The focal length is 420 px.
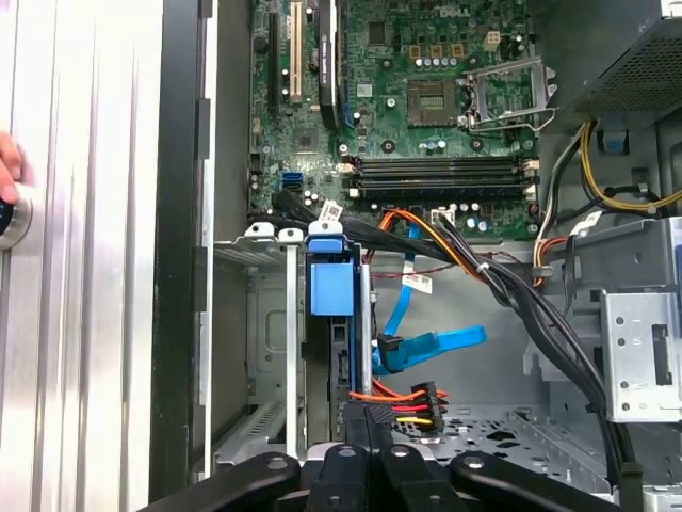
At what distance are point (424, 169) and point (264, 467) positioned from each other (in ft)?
0.95

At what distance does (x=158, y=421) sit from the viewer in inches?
7.70

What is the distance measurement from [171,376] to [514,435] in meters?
0.24

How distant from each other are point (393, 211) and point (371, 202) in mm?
35

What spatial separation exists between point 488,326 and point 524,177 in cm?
12.8

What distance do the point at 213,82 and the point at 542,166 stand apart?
28.2 centimetres

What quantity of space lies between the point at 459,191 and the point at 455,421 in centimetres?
18.6

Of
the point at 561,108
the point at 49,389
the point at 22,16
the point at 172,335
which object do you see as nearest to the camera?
the point at 172,335

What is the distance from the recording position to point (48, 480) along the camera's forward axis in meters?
0.37

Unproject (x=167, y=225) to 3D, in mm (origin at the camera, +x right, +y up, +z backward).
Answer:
(-82, 17, -203)

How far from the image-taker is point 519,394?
356 mm

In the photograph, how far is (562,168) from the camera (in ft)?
1.14

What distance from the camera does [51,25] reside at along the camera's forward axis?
413 millimetres

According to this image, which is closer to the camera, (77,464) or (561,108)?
(561,108)

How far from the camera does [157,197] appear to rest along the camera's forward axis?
0.20m

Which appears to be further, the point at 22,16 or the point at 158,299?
the point at 22,16

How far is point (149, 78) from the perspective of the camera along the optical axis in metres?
0.40

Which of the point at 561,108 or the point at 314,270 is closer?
the point at 314,270

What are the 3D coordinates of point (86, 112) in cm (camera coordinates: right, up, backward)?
(-24.2, 14.3, -40.2)

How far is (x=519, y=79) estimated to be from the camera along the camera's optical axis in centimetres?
36.1

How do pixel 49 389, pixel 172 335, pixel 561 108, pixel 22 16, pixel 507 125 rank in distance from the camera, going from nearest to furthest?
pixel 172 335 → pixel 561 108 → pixel 507 125 → pixel 49 389 → pixel 22 16

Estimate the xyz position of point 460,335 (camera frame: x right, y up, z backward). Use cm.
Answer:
(6.8, -4.2, -23.6)

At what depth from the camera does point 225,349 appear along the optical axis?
0.29 metres
